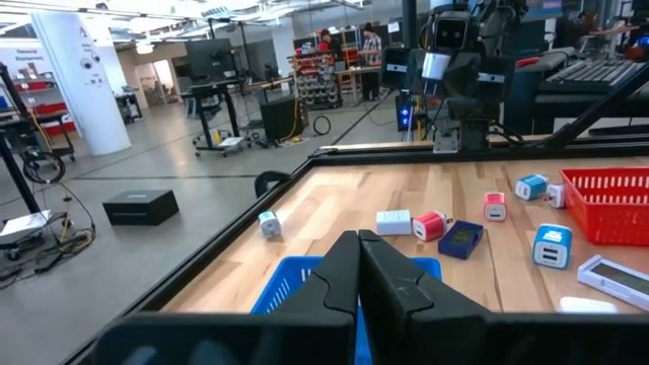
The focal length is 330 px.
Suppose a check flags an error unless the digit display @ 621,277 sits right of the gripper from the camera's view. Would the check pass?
yes
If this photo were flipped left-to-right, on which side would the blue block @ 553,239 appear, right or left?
left
